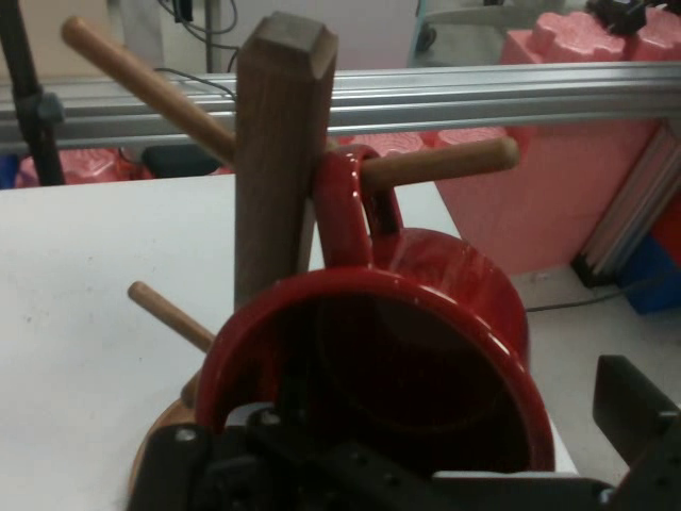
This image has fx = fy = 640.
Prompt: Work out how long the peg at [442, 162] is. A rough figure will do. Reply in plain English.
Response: The estimated length of the peg at [442, 162] is 4 centimetres.

